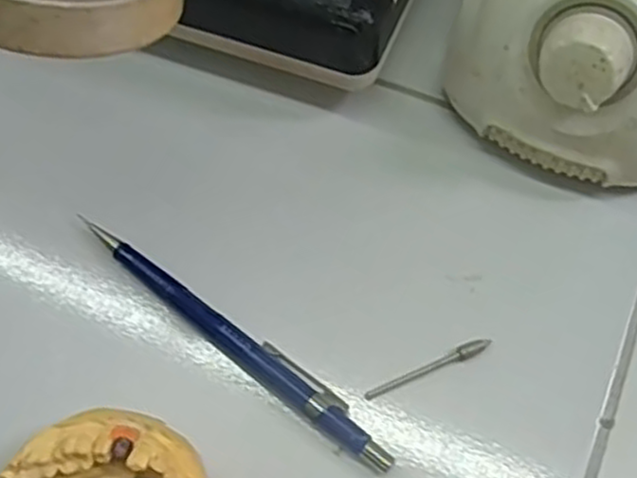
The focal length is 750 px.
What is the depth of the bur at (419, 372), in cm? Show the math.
Endpoints: (363, 395), (491, 340)
Actual span ≈ 4.7 cm
Span in pixels = sqrt((491 - 363)^2 + (395 - 340)^2) = 139 px
Distance from the camera = focal length * actual span / span in pixels = 750 * 4.7 / 139 = 25.4 cm
